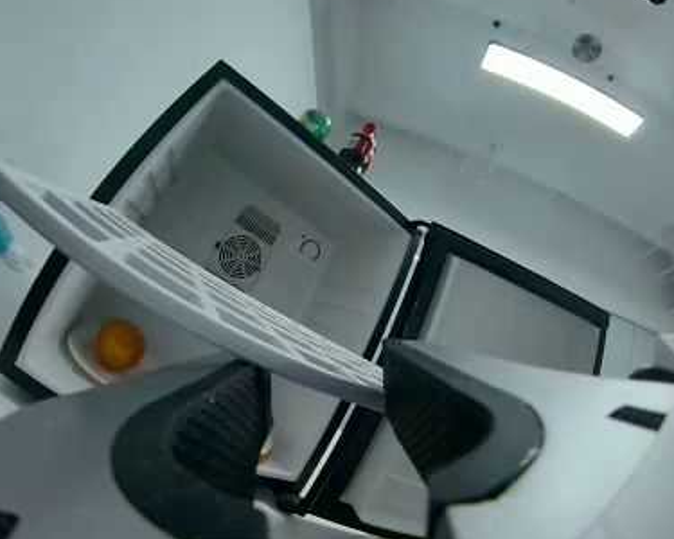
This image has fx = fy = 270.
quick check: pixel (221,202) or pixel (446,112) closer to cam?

pixel (221,202)

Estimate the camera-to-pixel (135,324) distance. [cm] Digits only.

34

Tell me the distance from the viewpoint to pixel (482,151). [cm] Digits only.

249

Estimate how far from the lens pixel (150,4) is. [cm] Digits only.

41

